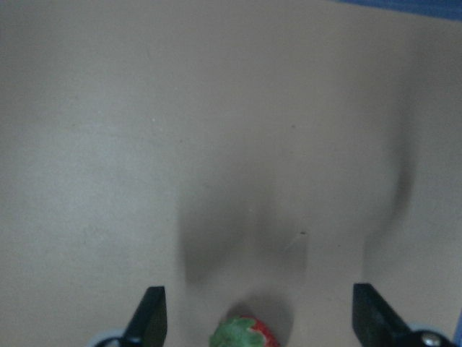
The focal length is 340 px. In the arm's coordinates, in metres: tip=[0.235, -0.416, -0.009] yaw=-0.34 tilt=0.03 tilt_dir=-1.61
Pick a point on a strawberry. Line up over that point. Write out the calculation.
Strawberry: pixel (240, 332)
Where the gripper would land: (257, 295)
Error right in the picture ≈ -0.009 m
Error up in the picture ≈ -0.010 m
Picture right, in the arm's axes = (cos(yaw), sin(yaw)) = (cos(-0.34), sin(-0.34)) = (0.943, -0.333)
Picture up, in the arm's axes = (-sin(yaw), cos(yaw)) = (0.333, 0.943)
Move = error right * picture right + error up * picture up = -0.009 * (0.943, -0.333) + (-0.010) * (0.333, 0.943) = (-0.012, -0.006) m
New position = tip + move = (0.235, -0.416) + (-0.012, -0.006) = (0.223, -0.422) m
Length of the move = sqrt((-0.012)^2 + (-0.006)^2) = 0.013 m
Lined up already (within 0.02 m)? 0.013 < 0.02, so yes
